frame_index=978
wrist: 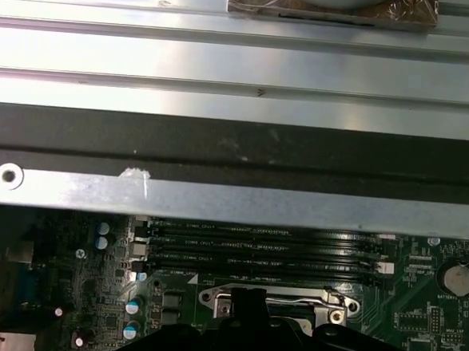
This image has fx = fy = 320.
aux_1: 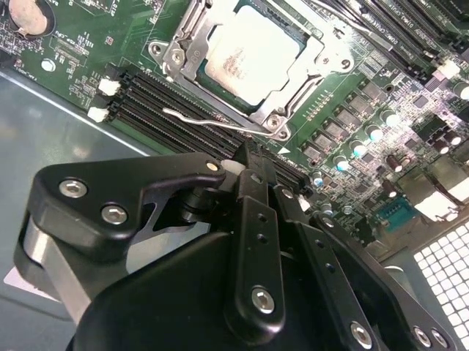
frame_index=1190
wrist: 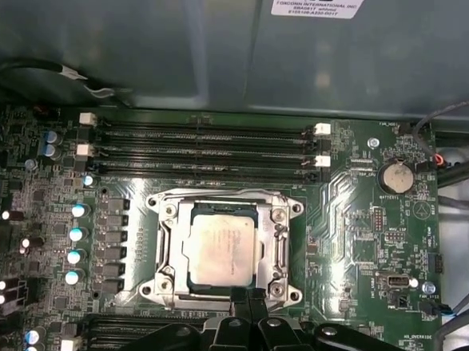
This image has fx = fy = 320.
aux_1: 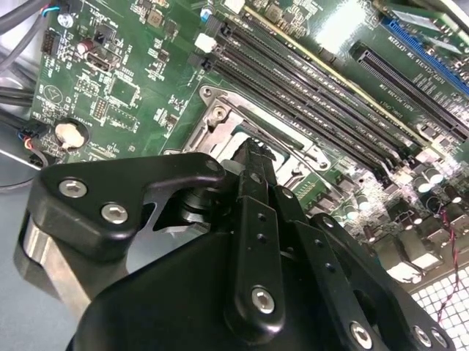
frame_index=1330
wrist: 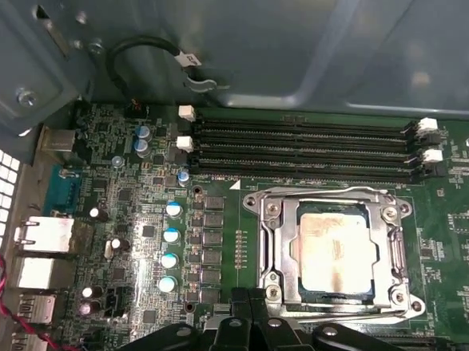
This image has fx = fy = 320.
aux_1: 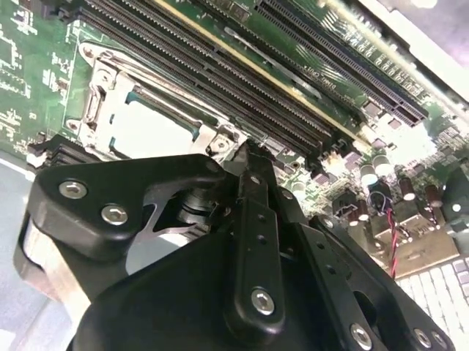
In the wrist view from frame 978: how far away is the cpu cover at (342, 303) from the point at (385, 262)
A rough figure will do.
4 cm
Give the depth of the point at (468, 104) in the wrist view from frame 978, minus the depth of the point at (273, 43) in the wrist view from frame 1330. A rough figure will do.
9 cm
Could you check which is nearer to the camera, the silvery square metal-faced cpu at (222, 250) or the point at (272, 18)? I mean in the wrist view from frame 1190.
the point at (272, 18)
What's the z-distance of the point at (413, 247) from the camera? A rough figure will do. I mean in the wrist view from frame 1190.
21 cm
